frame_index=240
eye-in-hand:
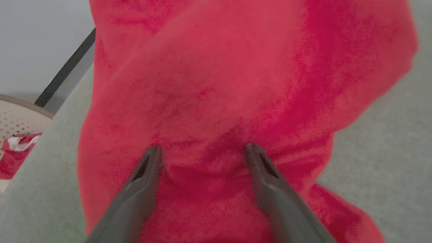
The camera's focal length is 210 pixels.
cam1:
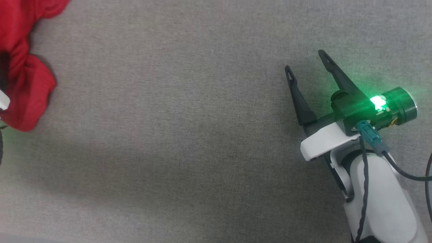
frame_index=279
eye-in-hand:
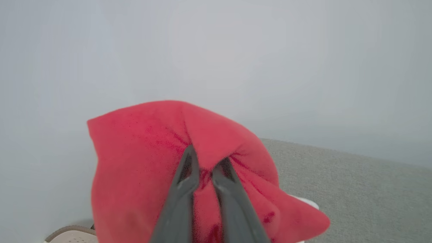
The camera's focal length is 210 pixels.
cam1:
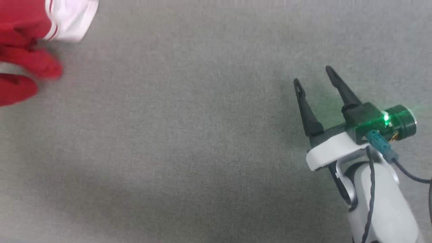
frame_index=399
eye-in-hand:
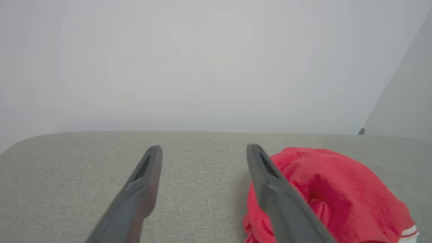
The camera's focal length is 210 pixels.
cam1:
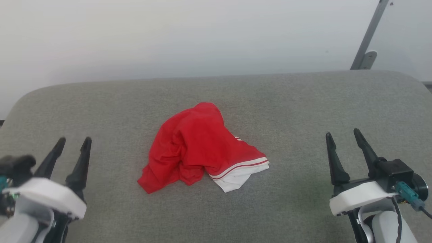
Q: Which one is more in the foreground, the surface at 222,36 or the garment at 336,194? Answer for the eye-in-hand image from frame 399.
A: the garment at 336,194
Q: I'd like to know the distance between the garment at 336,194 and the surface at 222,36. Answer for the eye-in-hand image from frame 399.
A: ~16.1 inches
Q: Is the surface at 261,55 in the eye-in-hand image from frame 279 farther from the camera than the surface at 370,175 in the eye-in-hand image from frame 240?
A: yep
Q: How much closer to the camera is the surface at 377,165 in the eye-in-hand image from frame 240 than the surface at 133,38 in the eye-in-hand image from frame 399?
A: 12.4 inches
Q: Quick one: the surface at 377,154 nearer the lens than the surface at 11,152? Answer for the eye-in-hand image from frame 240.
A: yep
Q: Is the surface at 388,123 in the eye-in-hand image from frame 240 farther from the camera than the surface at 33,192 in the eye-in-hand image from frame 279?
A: nope
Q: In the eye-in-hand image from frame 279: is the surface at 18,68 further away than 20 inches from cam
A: nope
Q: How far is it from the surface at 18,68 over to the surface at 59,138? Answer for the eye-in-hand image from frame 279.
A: ~6.4 inches
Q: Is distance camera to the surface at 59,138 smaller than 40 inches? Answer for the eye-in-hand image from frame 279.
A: yep
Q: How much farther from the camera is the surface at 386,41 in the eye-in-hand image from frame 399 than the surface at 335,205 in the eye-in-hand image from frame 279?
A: 11.5 inches
